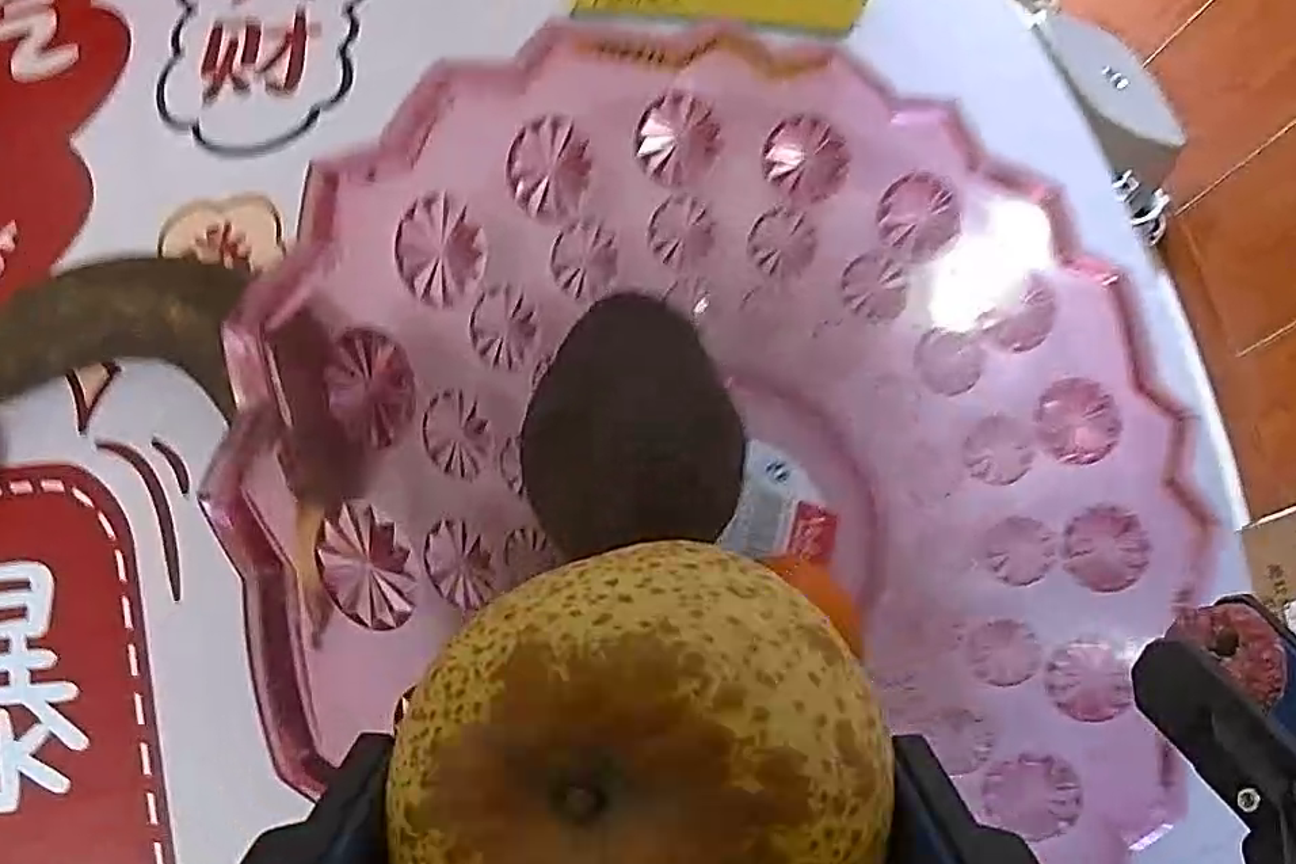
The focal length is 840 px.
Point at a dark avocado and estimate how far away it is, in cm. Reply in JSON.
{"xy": [632, 426], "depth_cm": 19.2}
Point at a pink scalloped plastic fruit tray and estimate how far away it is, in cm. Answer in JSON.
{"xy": [988, 270], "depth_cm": 24.9}
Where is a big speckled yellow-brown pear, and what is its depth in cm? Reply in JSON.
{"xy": [639, 813], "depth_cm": 8.9}
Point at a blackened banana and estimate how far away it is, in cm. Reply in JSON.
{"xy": [94, 324], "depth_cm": 19.1}
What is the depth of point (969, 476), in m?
0.26
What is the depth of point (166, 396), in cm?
21.6
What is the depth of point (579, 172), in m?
0.22
